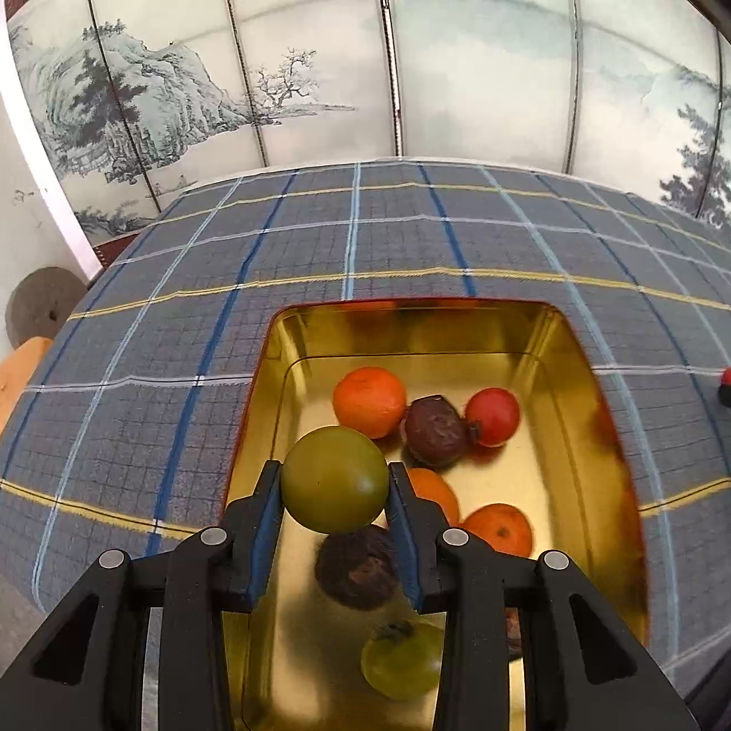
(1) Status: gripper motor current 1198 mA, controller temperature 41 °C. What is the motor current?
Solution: 1198 mA
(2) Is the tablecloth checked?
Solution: Yes, it has a checked pattern.
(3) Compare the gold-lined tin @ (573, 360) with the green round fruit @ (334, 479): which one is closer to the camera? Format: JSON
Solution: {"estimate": "green round fruit"}
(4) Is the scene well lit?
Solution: Yes, the scene is bright enough to see clearly.
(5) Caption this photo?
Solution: Gripper holding a fruit above a golden tray
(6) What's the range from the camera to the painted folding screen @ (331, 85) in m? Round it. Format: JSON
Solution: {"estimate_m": 0.68}
